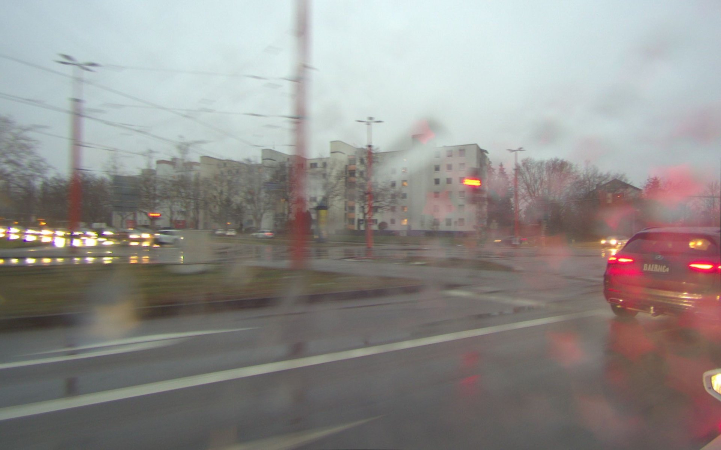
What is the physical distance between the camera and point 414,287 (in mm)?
8997

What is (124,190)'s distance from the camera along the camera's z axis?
3462cm

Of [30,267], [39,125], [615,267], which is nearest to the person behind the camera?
[615,267]

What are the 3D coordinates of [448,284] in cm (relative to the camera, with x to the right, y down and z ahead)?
(221, 143, 963)

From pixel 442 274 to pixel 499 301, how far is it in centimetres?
463

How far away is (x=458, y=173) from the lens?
7703 cm

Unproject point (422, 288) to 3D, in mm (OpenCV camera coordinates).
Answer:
(1452, 1443, 9063)

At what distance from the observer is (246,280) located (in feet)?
31.0

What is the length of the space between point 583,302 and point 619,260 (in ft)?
2.68

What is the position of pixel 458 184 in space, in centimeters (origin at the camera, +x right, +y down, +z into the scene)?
(1982, -864, 7691)

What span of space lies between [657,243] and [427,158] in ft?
250

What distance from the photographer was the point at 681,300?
15.9 feet

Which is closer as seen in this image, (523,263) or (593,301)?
(593,301)

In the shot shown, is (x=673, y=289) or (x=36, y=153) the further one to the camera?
(x=36, y=153)

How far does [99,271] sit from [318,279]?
25.3 ft

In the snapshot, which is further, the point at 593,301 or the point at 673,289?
the point at 593,301

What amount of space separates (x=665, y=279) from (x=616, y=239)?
2.56 ft

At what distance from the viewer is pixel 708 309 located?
471 cm

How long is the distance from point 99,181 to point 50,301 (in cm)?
7644

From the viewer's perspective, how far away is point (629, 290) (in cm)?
539

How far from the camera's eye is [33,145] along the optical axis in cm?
6398

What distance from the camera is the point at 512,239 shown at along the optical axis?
161 ft

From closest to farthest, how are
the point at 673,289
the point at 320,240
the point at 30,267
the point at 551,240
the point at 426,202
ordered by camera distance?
the point at 673,289, the point at 30,267, the point at 320,240, the point at 551,240, the point at 426,202
